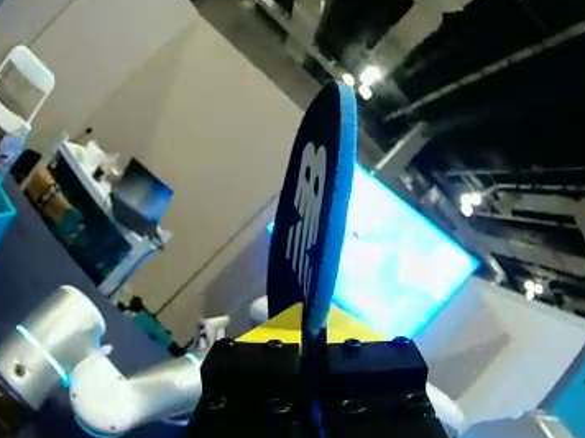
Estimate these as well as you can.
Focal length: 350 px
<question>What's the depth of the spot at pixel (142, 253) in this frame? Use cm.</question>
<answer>164</answer>
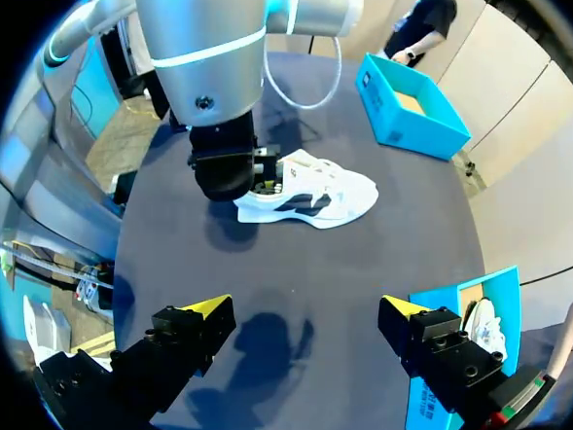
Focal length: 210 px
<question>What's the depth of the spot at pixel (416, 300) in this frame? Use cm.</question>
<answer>32</answer>
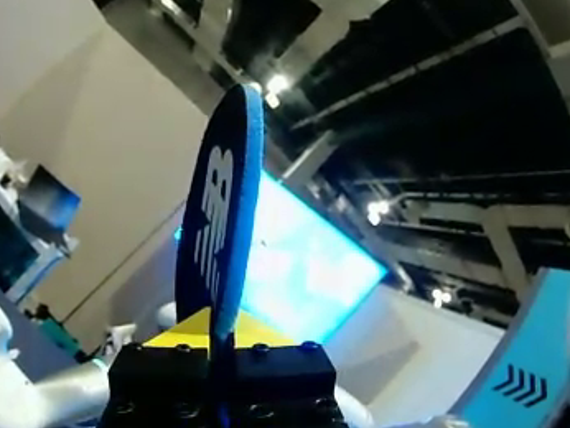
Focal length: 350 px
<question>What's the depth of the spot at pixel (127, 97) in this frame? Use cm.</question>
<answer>212</answer>
